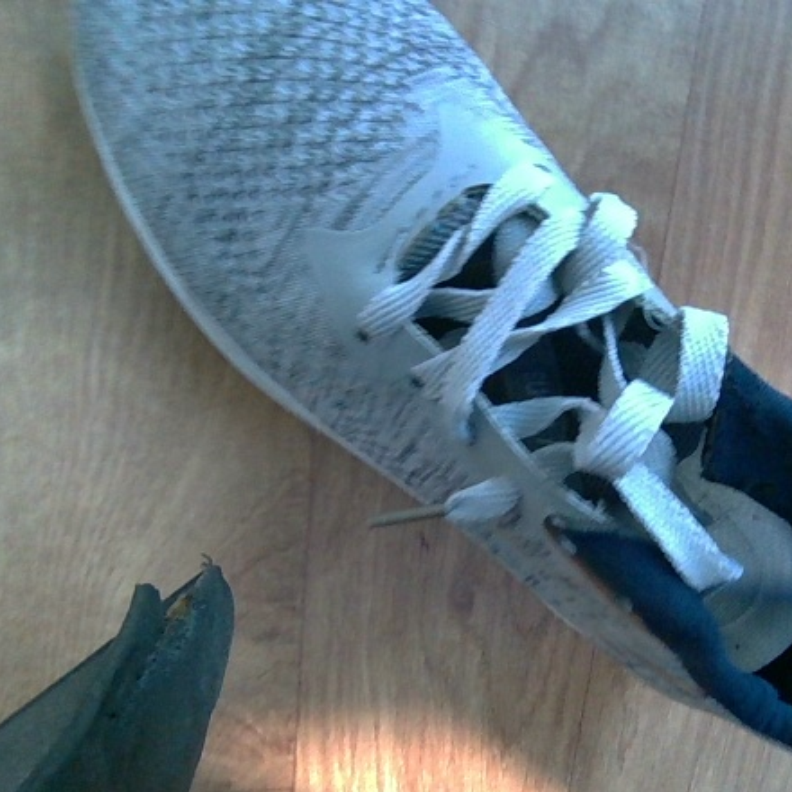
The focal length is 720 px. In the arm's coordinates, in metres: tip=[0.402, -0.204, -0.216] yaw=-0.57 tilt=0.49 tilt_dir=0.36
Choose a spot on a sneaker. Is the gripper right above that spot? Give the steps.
Sneaker: at (339, 193)
Going straight down, the gripper lands at: (393, 490)
Offset right in the image ≈ -0.016 m
Offset up in the image ≈ 0.064 m
Image right, in the arm's axes = (cos(yaw), sin(yaw)) = (cos(-0.57), sin(-0.57)) = (0.842, -0.540)
Image up, in the arm's axes = (-sin(yaw), cos(yaw)) = (0.540, 0.842)
Move = offset right × image right + offset up × image up = -0.016 × (0.842, -0.540) + 0.064 × (0.540, 0.842) = (0.021, 0.063) m
Target = tip + move = (0.402, -0.204) + (0.021, 0.063) = (0.423, -0.141) m
Length of the move = √(0.021² + 0.063²) = 0.066 m
Lined up (within 0.02 m)? 0.066 ≥ 0.02, so no
